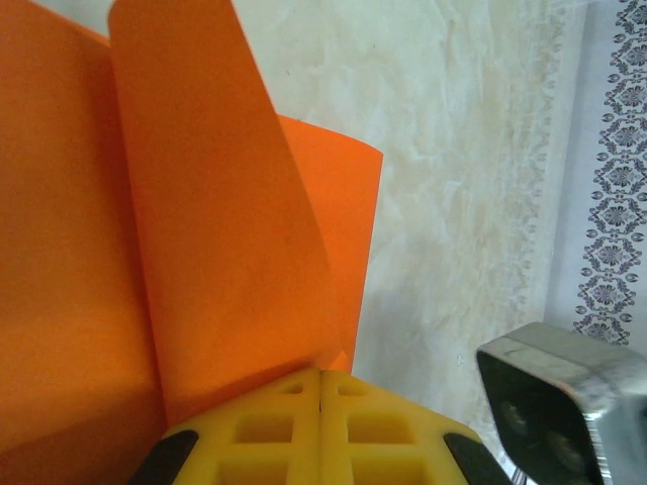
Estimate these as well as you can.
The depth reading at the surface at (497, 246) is 27.0 centimeters.
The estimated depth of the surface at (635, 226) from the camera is 57.5 centimeters.
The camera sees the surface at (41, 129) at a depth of 4.9 centimeters.
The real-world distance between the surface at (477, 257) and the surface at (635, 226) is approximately 51.0 centimeters.
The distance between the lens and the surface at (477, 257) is 23.0 centimeters.
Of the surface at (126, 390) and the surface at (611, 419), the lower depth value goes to the surface at (126, 390).
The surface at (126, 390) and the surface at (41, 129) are 4.0 centimeters apart.
